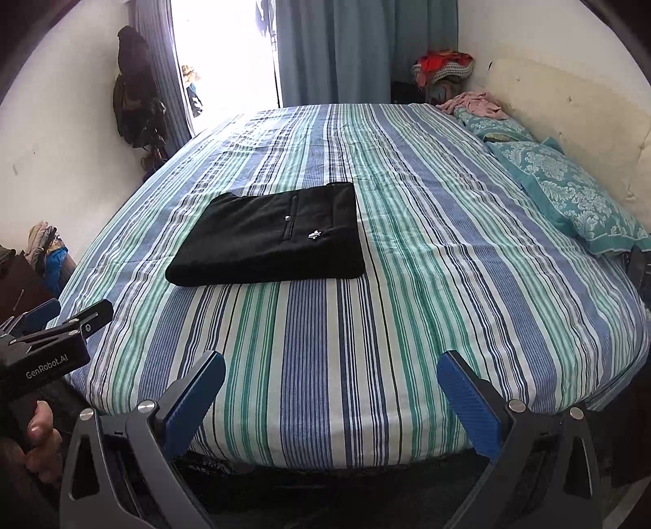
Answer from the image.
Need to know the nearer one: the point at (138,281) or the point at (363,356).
Looks like the point at (363,356).
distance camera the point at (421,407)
Its depth is about 0.234 m.
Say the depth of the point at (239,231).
The depth is 0.400 m.
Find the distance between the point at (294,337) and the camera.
The point at (294,337) sits about 0.302 m away.
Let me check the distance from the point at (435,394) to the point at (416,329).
The distance is about 0.089 m.
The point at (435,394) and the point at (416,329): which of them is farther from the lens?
The point at (416,329), I'd say.
